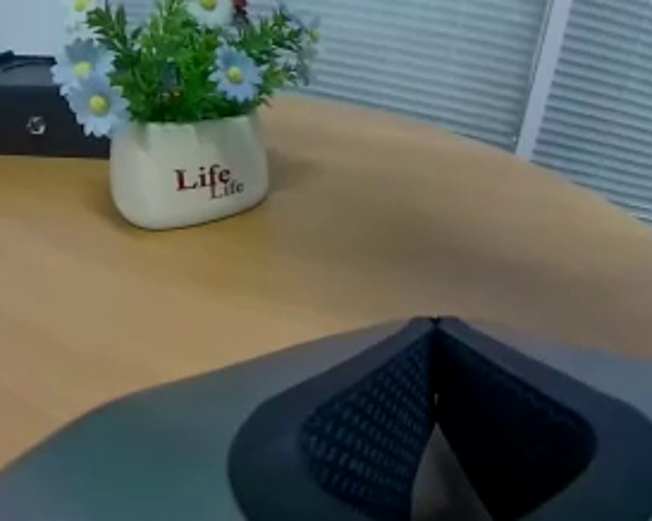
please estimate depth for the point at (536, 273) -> 25.7 cm
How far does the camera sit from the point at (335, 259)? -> 26.8 cm
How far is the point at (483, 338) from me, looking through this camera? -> 9.9 cm
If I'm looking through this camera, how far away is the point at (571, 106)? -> 50.3 cm
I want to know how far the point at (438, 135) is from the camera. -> 52.9 cm
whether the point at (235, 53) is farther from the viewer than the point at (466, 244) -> Nope
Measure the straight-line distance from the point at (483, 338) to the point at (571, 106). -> 63.2 cm
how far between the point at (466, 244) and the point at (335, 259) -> 11.1 cm
